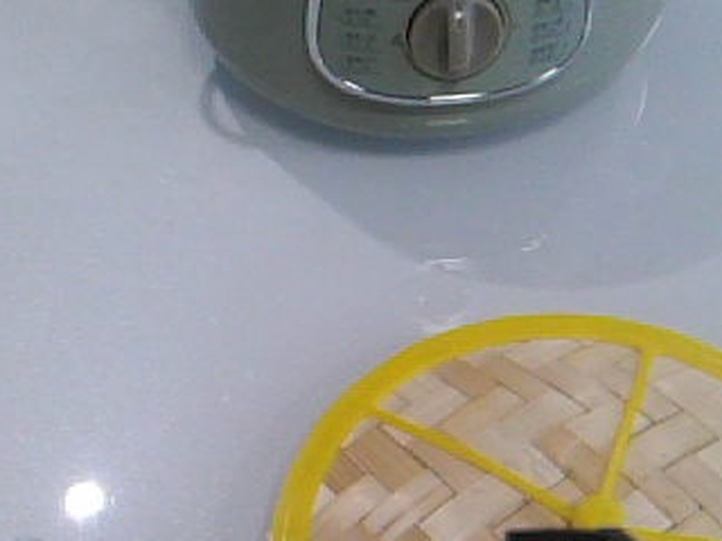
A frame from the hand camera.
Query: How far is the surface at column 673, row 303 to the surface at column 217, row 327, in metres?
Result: 0.197 m
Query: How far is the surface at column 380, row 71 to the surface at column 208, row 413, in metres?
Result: 0.164 m
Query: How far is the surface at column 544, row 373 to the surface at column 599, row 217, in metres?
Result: 0.116 m
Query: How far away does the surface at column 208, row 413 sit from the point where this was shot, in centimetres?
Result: 45.0 cm
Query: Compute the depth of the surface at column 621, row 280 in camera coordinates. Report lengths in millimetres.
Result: 496 mm
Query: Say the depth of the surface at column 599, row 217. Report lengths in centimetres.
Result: 52.0 cm
